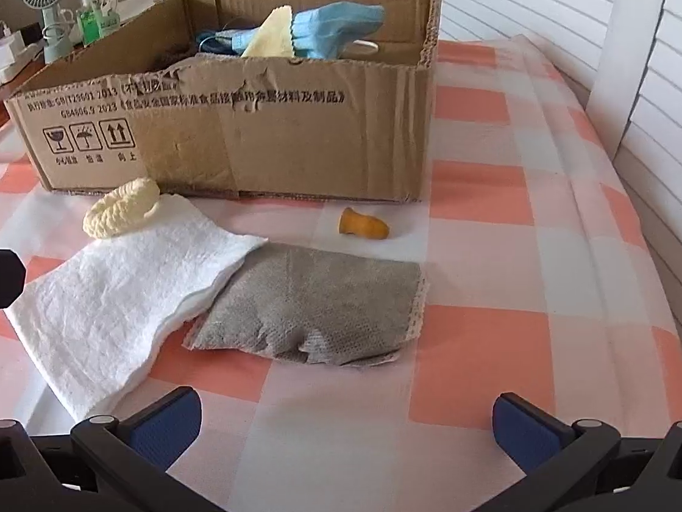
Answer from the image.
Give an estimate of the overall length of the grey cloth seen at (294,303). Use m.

~0.080 meters.

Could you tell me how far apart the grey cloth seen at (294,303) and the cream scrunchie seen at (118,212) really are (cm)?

~10.9 centimeters.

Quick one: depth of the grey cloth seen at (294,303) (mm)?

~169 millimeters.

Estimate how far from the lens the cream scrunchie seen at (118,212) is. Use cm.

~20.2 centimeters.

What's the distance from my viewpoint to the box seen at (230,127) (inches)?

~8.0 inches.

